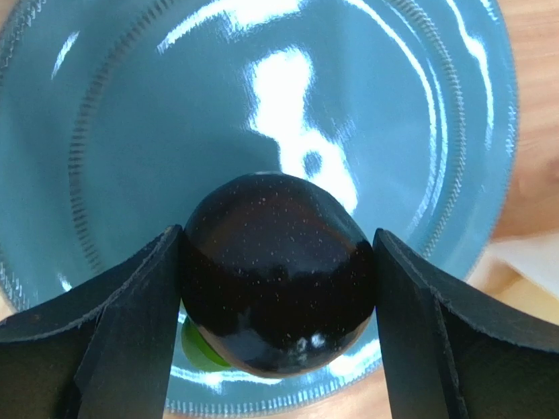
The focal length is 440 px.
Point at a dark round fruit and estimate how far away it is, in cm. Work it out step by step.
Location: (278, 268)
Edge pixels: (215, 190), (335, 357)
Size in pixels = sqrt((335 - 215)**2 + (357 - 190)**2) = 206 px
Real size ~ 6.0 cm
Distance = focal length * real size / size in pixels = 440 * 6.0 / 206 = 12.8 cm
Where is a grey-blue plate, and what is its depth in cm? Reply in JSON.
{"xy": [203, 62], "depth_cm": 15.6}
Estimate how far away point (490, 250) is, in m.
0.253
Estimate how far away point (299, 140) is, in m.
0.180
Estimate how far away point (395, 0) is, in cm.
17.0
